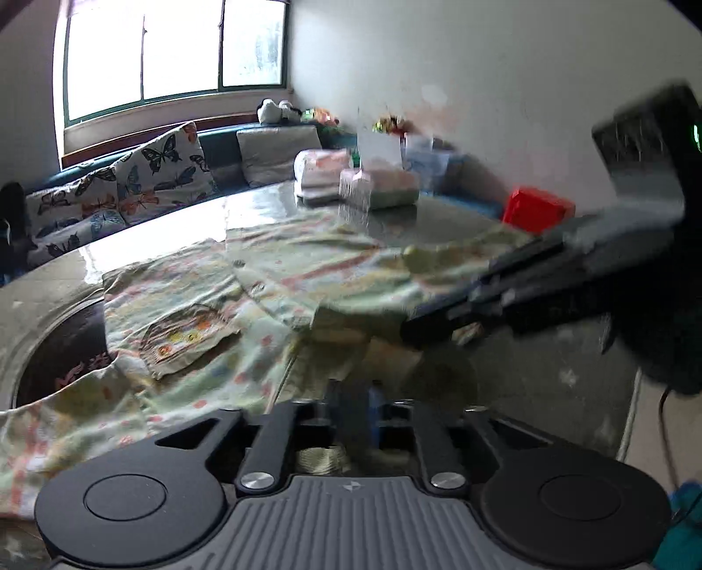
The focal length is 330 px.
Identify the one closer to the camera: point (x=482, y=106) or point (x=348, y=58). point (x=482, y=106)
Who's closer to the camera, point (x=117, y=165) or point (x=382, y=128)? point (x=117, y=165)
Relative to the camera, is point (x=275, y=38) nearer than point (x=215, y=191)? no
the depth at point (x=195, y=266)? 0.35 m
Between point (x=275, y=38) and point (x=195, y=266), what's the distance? 3.23 m
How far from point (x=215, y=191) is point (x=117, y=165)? 0.64 m
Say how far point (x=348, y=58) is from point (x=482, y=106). 1.21 m
